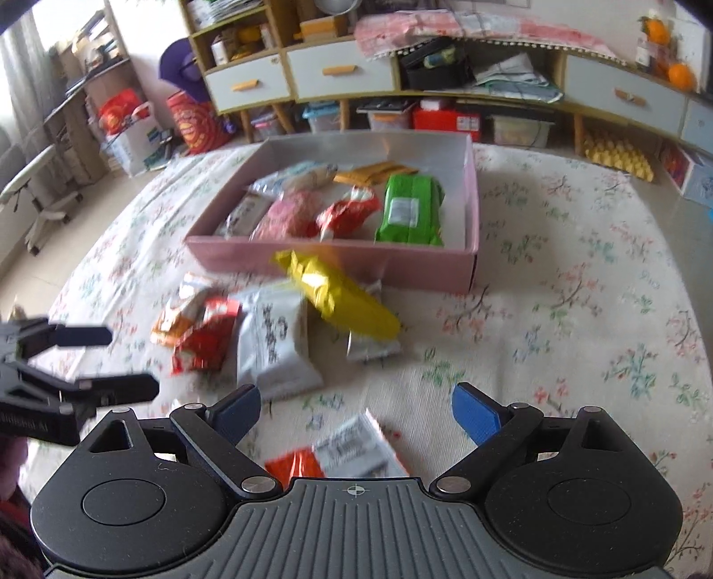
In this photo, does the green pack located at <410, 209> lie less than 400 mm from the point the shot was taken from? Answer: yes
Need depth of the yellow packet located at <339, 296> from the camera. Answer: Roughly 175 mm.
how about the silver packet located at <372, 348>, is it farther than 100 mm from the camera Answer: yes
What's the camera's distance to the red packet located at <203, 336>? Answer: Close to 220 mm.
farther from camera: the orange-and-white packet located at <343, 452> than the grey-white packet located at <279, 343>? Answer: no
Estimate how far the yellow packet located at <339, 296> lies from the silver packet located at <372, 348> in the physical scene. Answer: Roughly 55 mm.
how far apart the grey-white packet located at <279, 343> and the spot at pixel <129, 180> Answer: Approximately 1966 mm.
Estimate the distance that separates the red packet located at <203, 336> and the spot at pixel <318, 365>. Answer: Somewhere around 86 mm.
